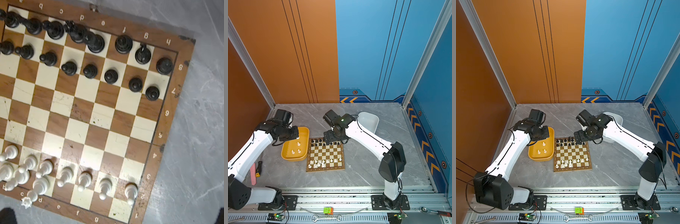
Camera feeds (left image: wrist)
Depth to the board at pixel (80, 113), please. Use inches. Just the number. 9.9
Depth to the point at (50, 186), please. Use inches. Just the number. 10.7
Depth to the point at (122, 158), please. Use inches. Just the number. 10.0
